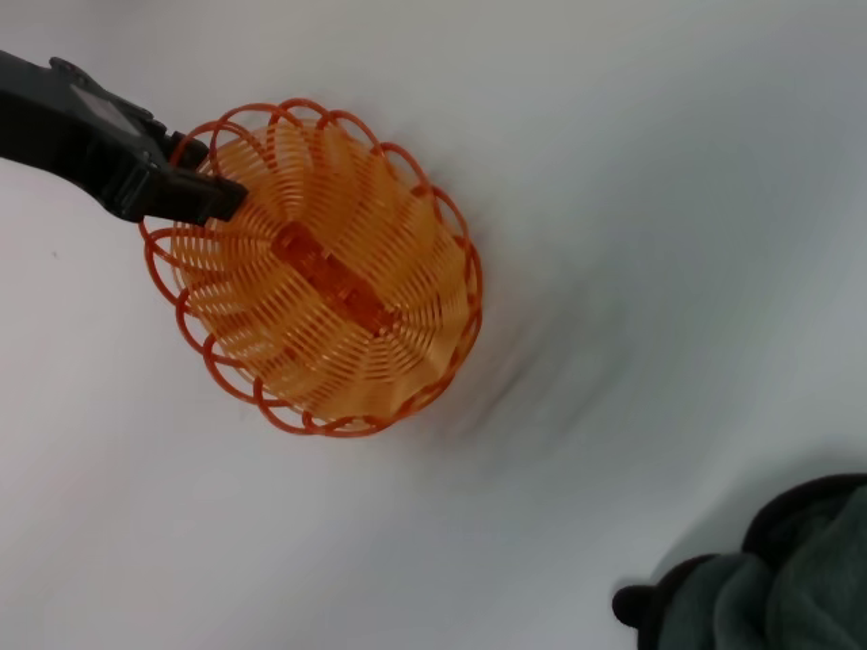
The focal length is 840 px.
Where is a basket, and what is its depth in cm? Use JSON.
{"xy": [335, 294], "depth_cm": 33.0}
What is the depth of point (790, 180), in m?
0.335
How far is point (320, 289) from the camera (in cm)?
32.9
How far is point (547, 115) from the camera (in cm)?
35.4
